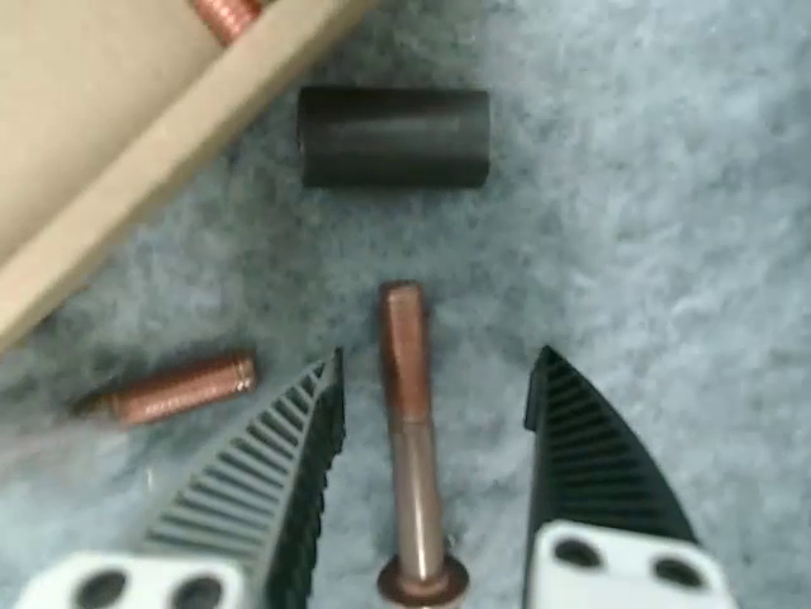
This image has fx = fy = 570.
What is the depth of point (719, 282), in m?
0.13
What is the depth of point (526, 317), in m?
0.13
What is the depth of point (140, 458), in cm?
12.8
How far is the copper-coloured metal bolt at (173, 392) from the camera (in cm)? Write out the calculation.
Physical size ≈ 3.2 cm
Edge pixels: (112, 413), (254, 366)
Apparent size = √((254 − 112)² + (413 − 366)²) = 150 px
Depth = focal length × physical size / apparent size = 570 × 3.2 / 150 = 12.2 cm
